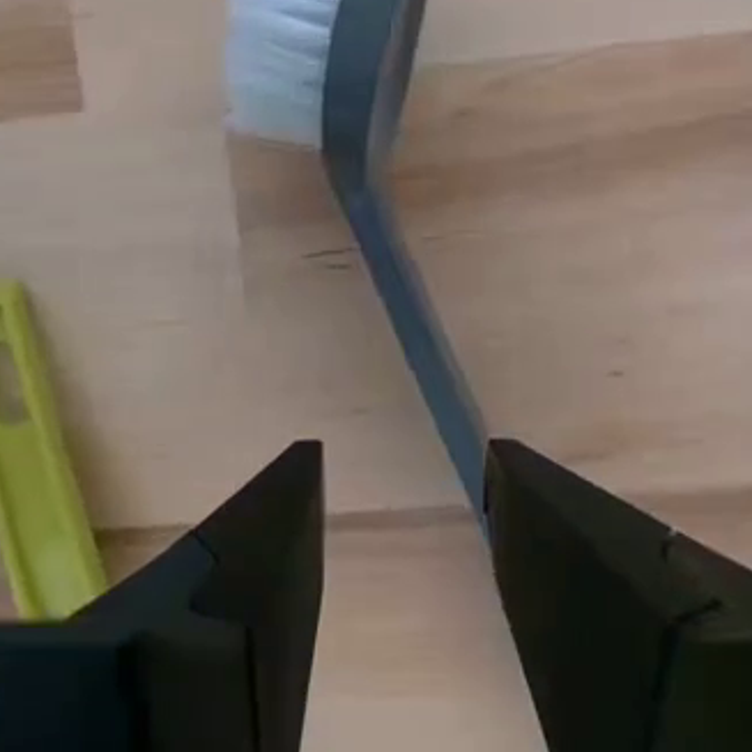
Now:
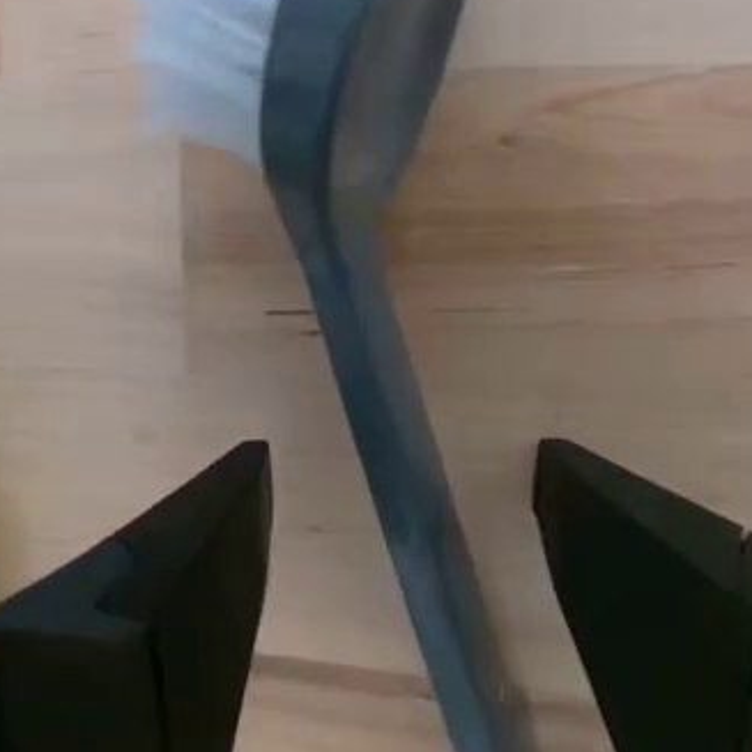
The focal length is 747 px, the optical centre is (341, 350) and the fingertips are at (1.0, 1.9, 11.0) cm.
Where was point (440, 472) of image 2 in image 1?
[454, 362]
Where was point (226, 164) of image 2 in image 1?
[274, 155]
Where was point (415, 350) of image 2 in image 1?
[422, 266]
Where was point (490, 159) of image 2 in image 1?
[453, 127]
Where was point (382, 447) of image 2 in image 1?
[415, 339]
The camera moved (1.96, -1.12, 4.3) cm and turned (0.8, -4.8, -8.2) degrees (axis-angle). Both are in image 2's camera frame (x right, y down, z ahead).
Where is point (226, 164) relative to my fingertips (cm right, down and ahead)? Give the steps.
In image 1: (274, 155)
Lens distortion: small
Without the rotation = (274, 155) rotated by (-0.8, 4.8, 8.2) degrees = (364, 163)
Parallax in x = 364 - 226 = 138 px
Pixels from centre = 364 - 341 = 23 px
Depth = (focal length · move right - pixels from centre · move ahead) / parallax = (747 · 1.96 - 23 · 4.3) / 138 = (1464.12 - 98.9) / 138 = 1365.22 / 138 = 9.9 cm
Right of the camera = (x - centre x) · depth / focal length = (226 - 341) · 9.9 / 747 = -1.5 cm
Down from the camera = (y - centre y) · depth / focal length = (164 - 350) · 9.9 / 747 = -2.5 cm
From the fingertips = (right, down, depth) - fingertips = (-1.5, -2.5, 9.9) - (1.0, 1.9, 11.0) = (-2.5, -4.4, -1.1) cm
If I closed now, would that point be between the fingertips? no
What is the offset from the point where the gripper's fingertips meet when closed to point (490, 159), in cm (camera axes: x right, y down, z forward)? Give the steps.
In image 1: (453, 127)
Lens distortion: small
Without the rotation = (453, 127) rotated by (-0.8, 4.8, 8.2) degrees = (548, 157)
Parallax in x = 548 - 490 = 58 px
Pixels from centre = 548 - 341 = 207 px
Depth = (focal length · move right - pixels from centre · move ahead) / parallax = (747 · 1.96 - 207 · 4.3) / 58 = (1464.12 - 890.1) / 58 = 574.02 / 58 = 9.9 cm
Right of the camera = (x - centre x) · depth / focal length = (490 - 341) · 9.9 / 747 = 2.0 cm
Down from the camera = (y - centre y) · depth / focal length = (159 - 350) · 9.9 / 747 = -2.5 cm
From the fingertips = (right, down, depth) - fingertips = (2.0, -2.5, 9.9) - (1.0, 1.9, 11.0) = (1.0, -4.4, -1.1) cm
If I closed now, would that point be between the fingertips? no
